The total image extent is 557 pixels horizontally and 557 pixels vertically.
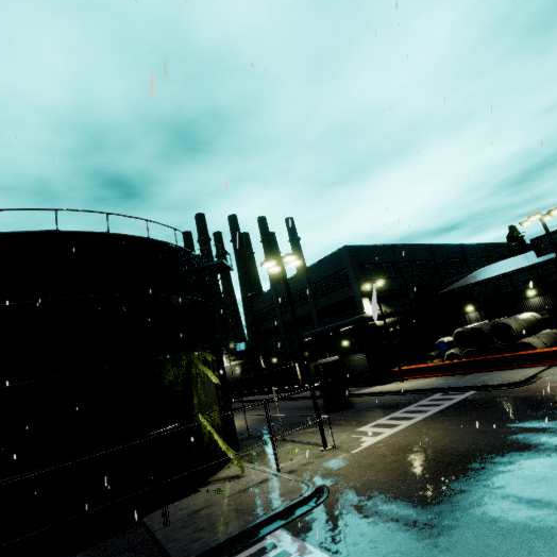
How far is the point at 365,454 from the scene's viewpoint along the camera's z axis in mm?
15498

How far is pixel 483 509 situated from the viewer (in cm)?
902

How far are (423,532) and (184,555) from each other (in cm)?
656

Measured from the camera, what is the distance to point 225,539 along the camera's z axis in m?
10.2

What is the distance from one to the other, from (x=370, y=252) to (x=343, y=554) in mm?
34037

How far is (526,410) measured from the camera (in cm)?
1610

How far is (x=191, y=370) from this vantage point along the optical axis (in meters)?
17.5

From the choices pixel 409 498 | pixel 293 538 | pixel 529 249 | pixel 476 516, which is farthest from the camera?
pixel 529 249

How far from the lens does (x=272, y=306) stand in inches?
2045

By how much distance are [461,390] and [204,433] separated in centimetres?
1738

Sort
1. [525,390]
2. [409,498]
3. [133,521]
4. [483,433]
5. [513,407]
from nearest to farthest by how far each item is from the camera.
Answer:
[409,498] < [133,521] < [483,433] < [513,407] < [525,390]

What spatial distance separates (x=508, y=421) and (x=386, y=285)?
24.9 m

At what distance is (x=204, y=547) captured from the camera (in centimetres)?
997

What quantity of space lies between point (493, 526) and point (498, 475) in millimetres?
2914

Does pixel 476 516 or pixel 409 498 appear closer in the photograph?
pixel 476 516

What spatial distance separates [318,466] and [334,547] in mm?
6257

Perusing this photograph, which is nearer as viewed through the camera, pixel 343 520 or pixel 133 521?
pixel 343 520

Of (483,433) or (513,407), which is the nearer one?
(483,433)

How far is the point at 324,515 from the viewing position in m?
10.8

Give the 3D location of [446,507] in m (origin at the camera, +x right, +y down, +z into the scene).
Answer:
(4.65, 6.30, 9.54)

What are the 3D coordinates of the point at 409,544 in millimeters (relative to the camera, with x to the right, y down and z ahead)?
(3149, 6366, 8331)

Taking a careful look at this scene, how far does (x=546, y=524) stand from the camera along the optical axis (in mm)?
7840

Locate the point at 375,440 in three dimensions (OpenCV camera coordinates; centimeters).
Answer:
(486, 806, 1715)
